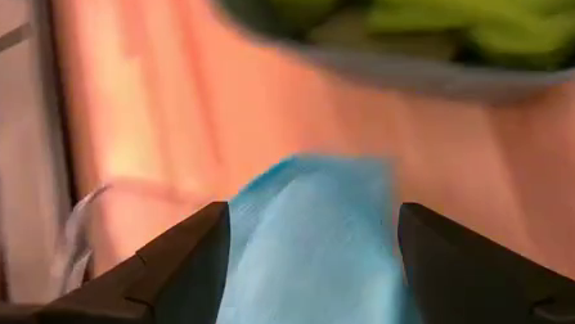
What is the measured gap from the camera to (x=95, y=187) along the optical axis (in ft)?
1.167

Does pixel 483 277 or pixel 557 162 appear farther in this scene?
pixel 557 162

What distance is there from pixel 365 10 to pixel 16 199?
1746 mm

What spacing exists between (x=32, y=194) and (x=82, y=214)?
1.424 m

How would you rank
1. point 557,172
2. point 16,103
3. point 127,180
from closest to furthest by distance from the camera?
1. point 557,172
2. point 127,180
3. point 16,103

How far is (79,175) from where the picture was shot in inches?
14.32

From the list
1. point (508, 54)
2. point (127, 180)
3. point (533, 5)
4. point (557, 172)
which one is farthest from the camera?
point (127, 180)

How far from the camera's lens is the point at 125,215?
34.2cm

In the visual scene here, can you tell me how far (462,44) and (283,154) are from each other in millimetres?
135

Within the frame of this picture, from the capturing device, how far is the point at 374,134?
276mm

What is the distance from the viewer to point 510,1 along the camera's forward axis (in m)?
0.176

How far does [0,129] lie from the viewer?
1649mm

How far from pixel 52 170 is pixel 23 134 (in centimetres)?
148.8

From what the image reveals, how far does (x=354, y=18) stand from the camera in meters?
0.232

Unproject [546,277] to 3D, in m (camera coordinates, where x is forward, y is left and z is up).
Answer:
(0.069, -0.042, -0.019)

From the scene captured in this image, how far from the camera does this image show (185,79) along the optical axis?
33.4 centimetres

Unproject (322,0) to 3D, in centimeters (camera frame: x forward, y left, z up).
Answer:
(21.8, -1.8, 8.6)

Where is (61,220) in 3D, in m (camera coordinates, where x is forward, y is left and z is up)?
(0.352, 0.193, -0.050)

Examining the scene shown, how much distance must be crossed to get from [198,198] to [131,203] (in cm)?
6.4

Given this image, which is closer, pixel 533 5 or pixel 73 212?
pixel 533 5

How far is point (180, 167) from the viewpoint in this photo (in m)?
0.327

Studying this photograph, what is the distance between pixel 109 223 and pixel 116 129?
80mm

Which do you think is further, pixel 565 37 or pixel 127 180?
pixel 127 180
